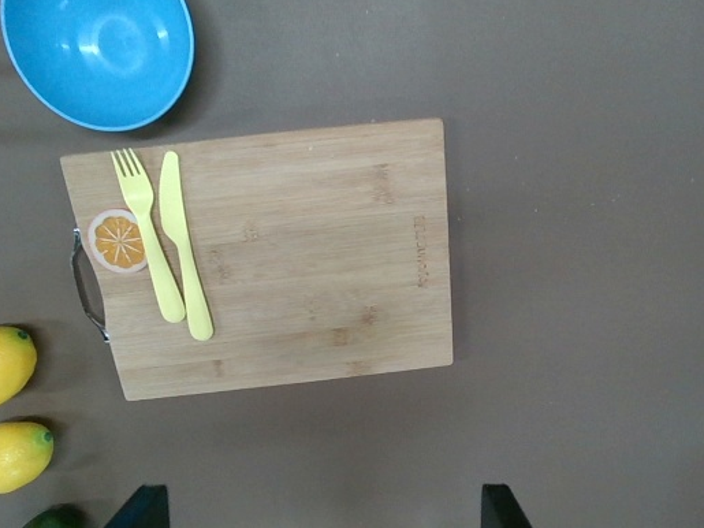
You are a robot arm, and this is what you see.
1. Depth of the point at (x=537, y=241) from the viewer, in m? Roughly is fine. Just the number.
0.51
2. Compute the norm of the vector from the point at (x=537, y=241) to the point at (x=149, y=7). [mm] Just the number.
388
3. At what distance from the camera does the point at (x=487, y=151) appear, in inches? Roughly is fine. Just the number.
19
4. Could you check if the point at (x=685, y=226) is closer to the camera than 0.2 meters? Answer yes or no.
No.
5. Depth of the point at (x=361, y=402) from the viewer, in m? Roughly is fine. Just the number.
0.54
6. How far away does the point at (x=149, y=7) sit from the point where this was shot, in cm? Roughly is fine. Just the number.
42
